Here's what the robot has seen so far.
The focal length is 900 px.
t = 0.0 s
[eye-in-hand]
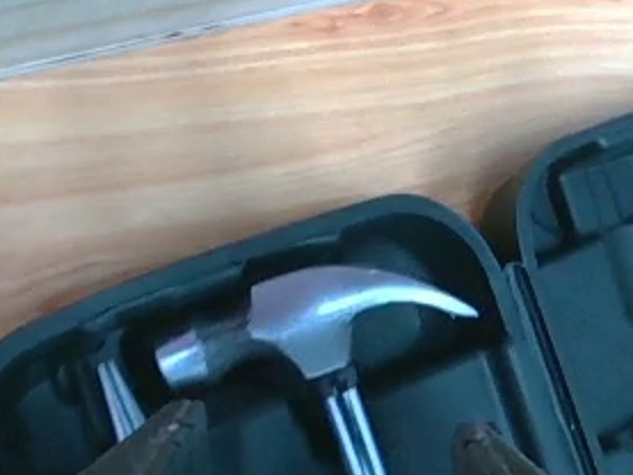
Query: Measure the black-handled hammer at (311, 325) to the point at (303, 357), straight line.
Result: About 0.3 inches.
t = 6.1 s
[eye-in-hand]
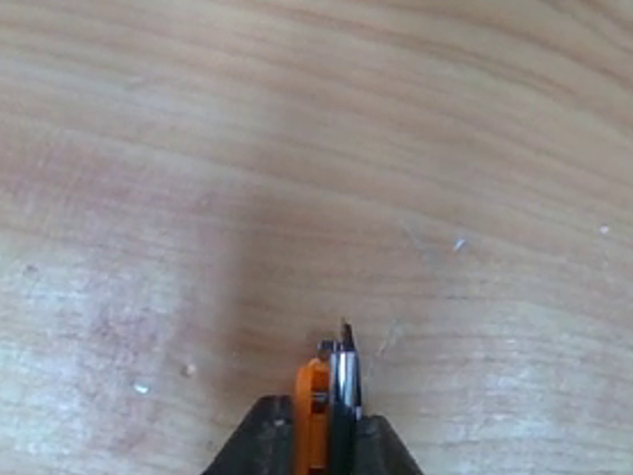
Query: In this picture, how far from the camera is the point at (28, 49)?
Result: About 5.8 inches.
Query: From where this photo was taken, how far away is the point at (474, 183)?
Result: About 6.0 inches.
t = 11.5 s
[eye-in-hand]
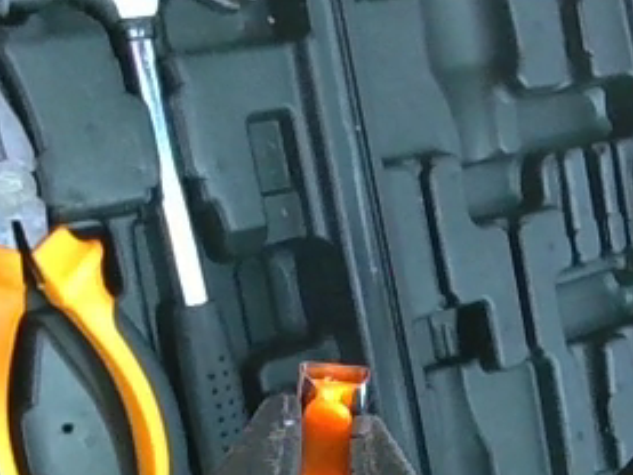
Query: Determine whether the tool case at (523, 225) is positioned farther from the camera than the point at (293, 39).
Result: Yes.
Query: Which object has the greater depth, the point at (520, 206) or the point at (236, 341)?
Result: The point at (520, 206).
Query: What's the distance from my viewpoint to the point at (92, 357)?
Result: About 9.6 inches.
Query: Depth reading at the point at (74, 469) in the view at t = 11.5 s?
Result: About 9.4 inches.
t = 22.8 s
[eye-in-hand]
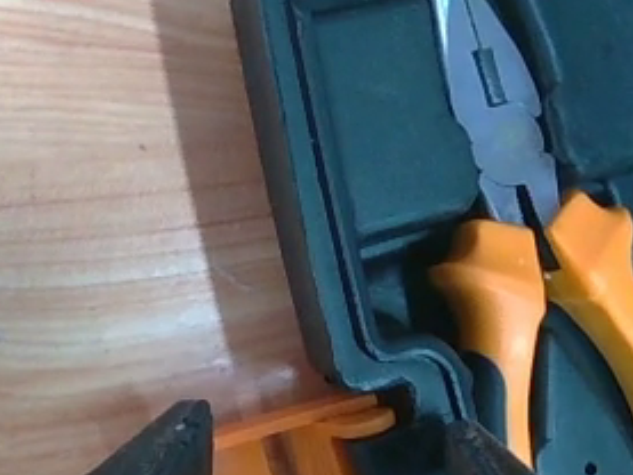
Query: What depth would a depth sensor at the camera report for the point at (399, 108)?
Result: About 6.2 inches.
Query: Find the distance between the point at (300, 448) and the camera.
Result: About 6.4 inches.
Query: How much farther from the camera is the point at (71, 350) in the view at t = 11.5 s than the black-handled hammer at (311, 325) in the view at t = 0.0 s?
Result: 1.6 inches.
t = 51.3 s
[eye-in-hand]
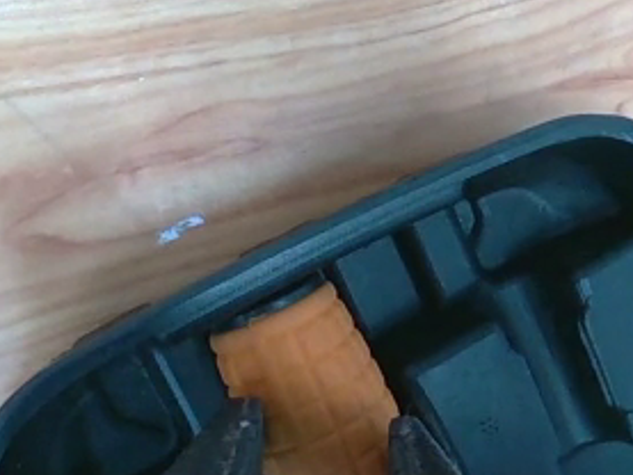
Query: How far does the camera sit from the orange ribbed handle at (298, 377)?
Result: About 5.7 inches.
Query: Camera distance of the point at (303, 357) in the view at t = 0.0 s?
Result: About 7.9 inches.
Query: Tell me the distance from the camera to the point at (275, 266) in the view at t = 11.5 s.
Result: About 11.4 inches.
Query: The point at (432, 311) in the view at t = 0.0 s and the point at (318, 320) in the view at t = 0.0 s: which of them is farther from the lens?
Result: The point at (432, 311) in the view at t = 0.0 s.
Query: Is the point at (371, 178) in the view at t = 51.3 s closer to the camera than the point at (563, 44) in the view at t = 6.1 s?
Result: No.
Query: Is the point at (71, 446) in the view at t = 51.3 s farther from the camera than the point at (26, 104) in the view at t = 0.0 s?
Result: No.
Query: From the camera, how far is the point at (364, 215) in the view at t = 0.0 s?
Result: About 8.6 inches.
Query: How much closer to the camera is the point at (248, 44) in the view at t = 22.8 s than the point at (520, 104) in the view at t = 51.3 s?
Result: 1.2 inches.
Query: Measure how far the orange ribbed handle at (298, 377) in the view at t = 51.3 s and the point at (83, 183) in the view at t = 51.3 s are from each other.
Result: About 2.1 inches.
